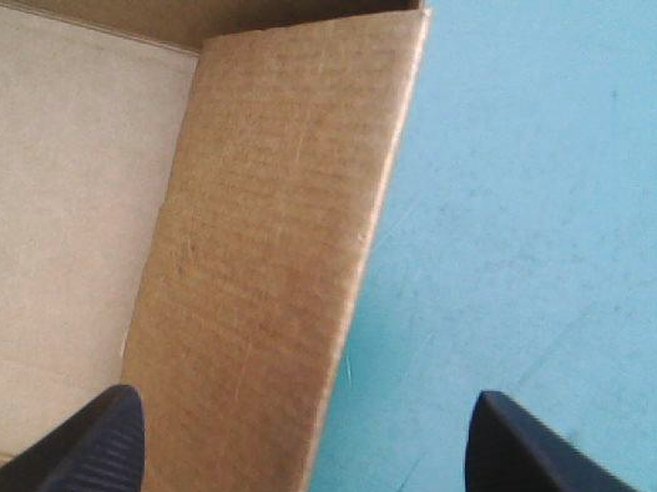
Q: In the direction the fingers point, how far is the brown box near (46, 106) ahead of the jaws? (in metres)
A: About 0.151 m.
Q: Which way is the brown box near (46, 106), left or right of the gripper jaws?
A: For the brown box near (46, 106), it's left.
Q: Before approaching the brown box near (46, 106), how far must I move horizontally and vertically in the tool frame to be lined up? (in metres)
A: It's 0.102 m left and 0.047 m up in the gripper's frame.
